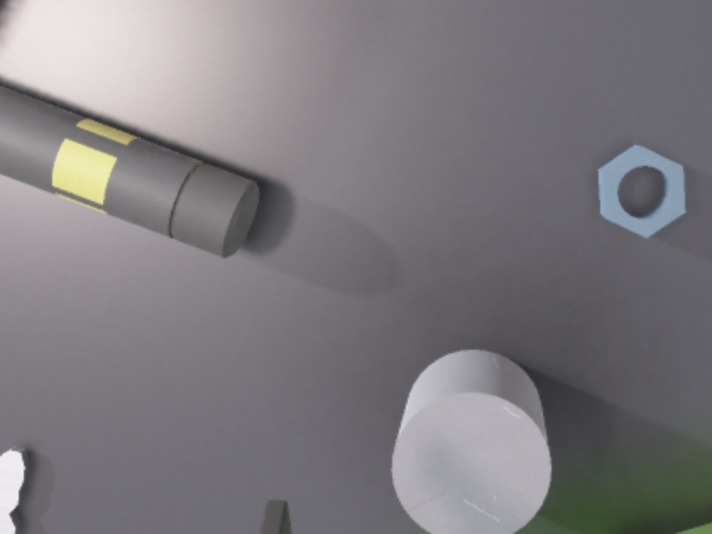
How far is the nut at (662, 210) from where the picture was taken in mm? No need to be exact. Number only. 179
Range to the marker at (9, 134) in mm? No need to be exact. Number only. 186
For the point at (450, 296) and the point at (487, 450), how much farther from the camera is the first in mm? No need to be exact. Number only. 26
